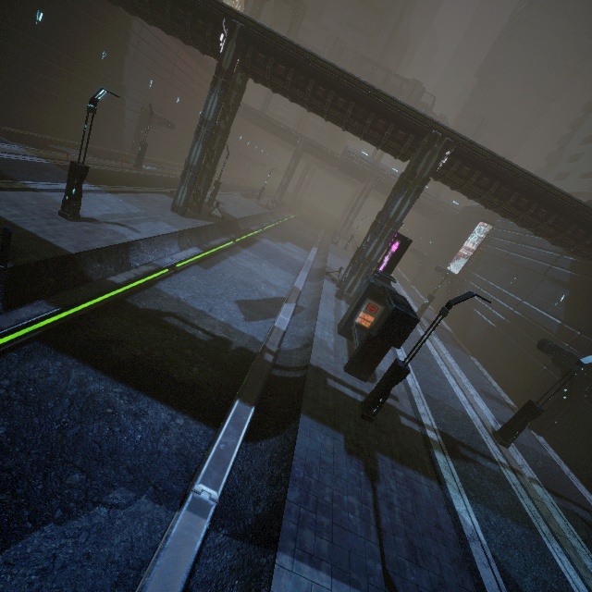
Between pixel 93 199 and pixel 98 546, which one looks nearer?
pixel 98 546

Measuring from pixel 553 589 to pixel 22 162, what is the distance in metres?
28.2

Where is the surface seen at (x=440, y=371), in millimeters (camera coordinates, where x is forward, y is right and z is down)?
(18641, 9116, 4748)

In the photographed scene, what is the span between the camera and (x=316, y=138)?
2820 inches

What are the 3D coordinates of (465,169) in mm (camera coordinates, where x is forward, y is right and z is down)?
(17719, 10161, -7558)

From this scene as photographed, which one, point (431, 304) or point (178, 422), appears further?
point (431, 304)

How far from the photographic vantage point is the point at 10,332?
7.66 meters

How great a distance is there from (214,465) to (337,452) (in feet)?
11.8

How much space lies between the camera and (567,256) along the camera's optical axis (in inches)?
856

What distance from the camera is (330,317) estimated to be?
1780 centimetres

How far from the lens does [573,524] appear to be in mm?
11078

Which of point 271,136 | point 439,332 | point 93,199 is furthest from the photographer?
point 271,136

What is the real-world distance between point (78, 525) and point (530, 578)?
11213mm

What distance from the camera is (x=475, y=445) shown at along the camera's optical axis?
12.8 meters

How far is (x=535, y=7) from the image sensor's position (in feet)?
197

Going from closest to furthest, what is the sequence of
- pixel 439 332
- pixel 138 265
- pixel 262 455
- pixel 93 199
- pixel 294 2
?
pixel 262 455
pixel 138 265
pixel 93 199
pixel 439 332
pixel 294 2

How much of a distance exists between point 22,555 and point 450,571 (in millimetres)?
8849

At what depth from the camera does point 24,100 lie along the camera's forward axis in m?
20.8

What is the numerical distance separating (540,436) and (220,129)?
28.4 metres

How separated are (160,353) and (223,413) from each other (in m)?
3.11

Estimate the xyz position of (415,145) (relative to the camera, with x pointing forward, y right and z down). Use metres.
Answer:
(17.67, 7.15, -8.97)

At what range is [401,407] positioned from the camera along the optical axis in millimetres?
12617

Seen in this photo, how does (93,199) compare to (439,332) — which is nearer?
(93,199)
